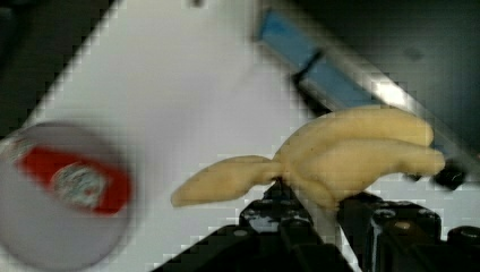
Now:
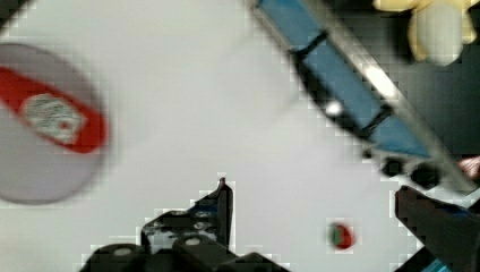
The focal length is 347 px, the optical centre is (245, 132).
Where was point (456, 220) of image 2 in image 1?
on the gripper
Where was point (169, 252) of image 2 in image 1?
on the gripper
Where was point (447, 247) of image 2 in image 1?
on the gripper
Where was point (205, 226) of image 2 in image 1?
on the gripper
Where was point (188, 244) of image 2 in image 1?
on the gripper
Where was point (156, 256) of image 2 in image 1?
on the gripper
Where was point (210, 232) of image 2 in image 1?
on the gripper
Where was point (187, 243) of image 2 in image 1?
on the gripper
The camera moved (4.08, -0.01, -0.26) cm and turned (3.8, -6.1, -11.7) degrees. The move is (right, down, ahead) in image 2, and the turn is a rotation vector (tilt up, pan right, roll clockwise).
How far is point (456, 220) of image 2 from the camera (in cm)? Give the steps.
Match in image 1: it moves with the camera, so can't triangulate
Depth ≈ 12.4 cm
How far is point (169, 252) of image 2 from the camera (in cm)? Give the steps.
Match in image 1: it moves with the camera, so can't triangulate
Depth ≈ 10.5 cm
